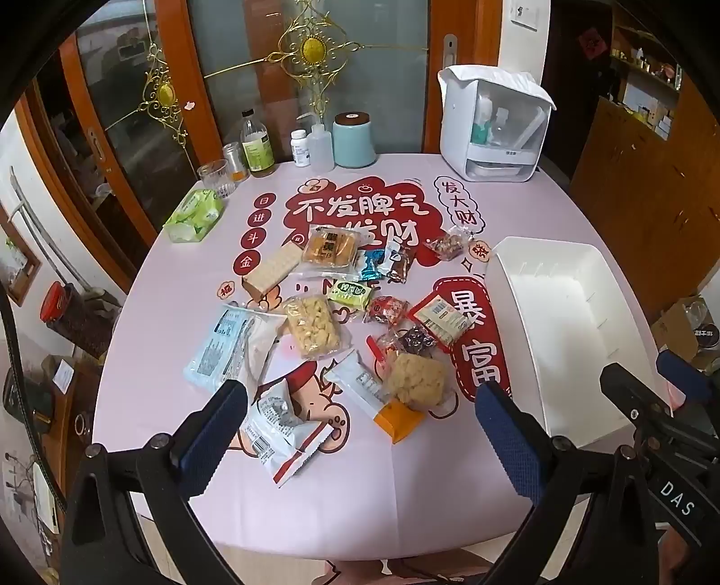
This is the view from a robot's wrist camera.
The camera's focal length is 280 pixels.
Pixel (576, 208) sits 57.5 cm from the camera.
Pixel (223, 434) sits 8.5 cm from the camera.
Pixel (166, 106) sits 52.1 cm from the camera.
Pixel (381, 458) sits 30.0 cm from the camera.
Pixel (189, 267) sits 49.9 cm from the camera.
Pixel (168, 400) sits 34.4 cm from the camera.
